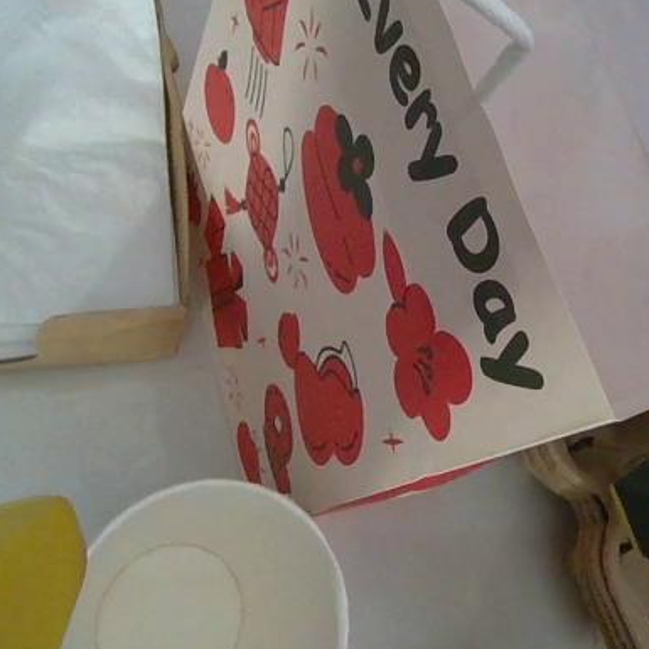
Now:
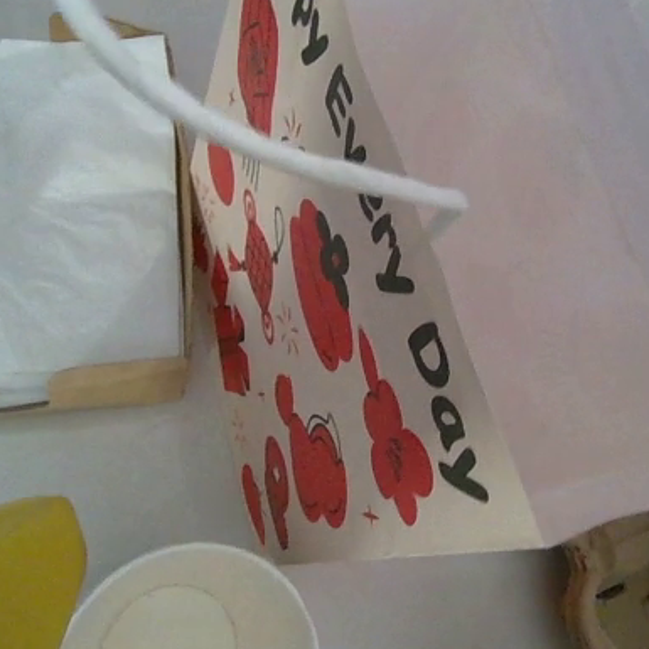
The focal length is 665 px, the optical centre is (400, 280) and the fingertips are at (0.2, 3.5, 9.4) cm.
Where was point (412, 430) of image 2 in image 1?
[447, 331]
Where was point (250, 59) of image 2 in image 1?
out of view
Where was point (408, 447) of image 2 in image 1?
[442, 352]
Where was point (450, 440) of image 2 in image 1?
[497, 329]
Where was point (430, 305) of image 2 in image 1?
[478, 178]
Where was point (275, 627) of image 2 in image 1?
[286, 575]
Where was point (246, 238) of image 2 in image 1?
[248, 173]
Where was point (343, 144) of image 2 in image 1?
[373, 27]
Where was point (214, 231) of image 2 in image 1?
[210, 176]
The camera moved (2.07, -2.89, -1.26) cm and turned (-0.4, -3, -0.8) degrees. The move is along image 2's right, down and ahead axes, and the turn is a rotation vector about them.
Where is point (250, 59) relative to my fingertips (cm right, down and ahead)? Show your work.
Match in image 1: out of view, so can't triangulate
Depth ≈ 24.2 cm
Right of the camera = (x - centre x) × depth / focal length = (250 - 400) × 24.2 / 665 = -5.5 cm
Down from the camera = (y - centre y) × depth / focal length = (59 - 280) × 24.2 / 665 = -8.0 cm
Offset = (right, down, depth) - fingertips = (-5.5, -8.0, 24.2) - (0.2, 3.5, 9.4) = (-5.7, -11.5, 14.8) cm
If I closed now, would that point be between the fingertips? no
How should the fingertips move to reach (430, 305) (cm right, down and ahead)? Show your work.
Match in image 1: (478, 178)
Lens distortion: small
Without the rotation = (478, 178) rotated by (0.4, 3, 0.8) degrees = (515, 174)
Shift in y = 174 - 305 = -131 px
Pixels from centre = 174 - 280 = -106 px
Depth = (focal length × move down - pixels from centre × move ahead) / shift = (665 × (-2.89) - (-106) × (-1.26)) / (-131) = (-1921.85 - 133.56) / (-131) = -2055.41 / (-131) = 15.7 cm
Right of the camera = (x - centre x) × depth / focal length = (430 - 400) × 15.7 / 665 = 0.7 cm
Down from the camera = (y - centre y) × depth / focal length = (305 - 280) × 15.7 / 665 = 0.6 cm
Offset = (right, down, depth) - fingertips = (0.7, 0.6, 15.7) - (0.2, 3.5, 9.4) = (0.5, -2.9, 6.3) cm
If I closed now, would that point be between the fingertips? no
